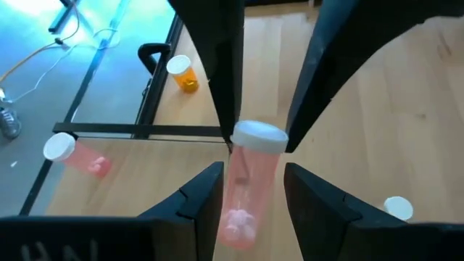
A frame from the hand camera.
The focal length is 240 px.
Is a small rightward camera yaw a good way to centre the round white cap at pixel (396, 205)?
yes
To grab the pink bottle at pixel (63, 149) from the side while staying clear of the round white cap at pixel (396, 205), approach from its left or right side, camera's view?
left
